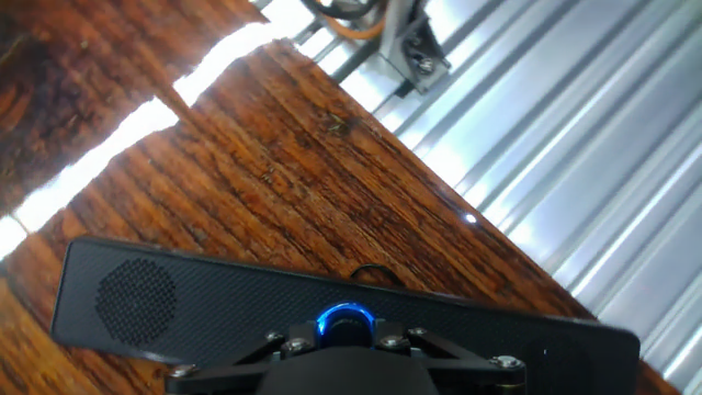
Q1. I want to know how far point (x=543, y=130) is from point (x=15, y=144). Answer in metres.
A1. 0.369

Q2. Compared to point (x=65, y=300), how much farther from the lens is point (x=357, y=110) (metres)?
A2. 0.090

Q3. Find the depth of point (x=543, y=130). Answer in metres.
A3. 0.361

